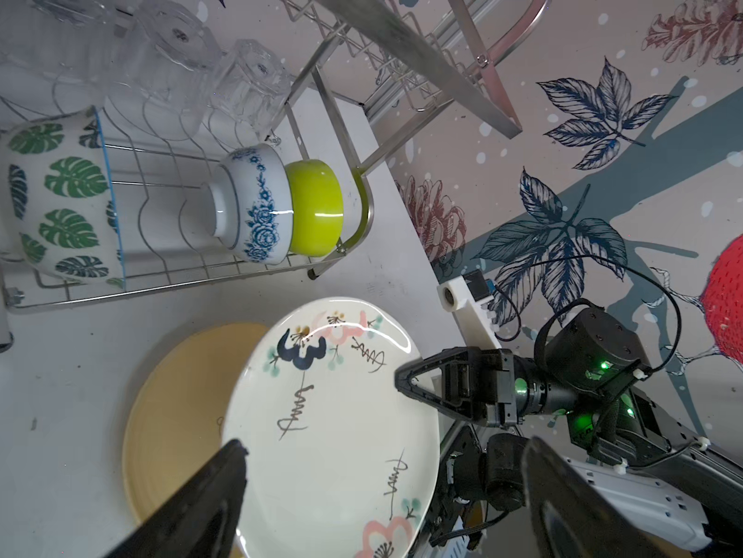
### how far from the dish rack @ (x=176, y=258) are the gripper tips right now
Options: 83 millimeters | 343 millimeters | 169 millimeters | 694 millimeters
343 millimeters

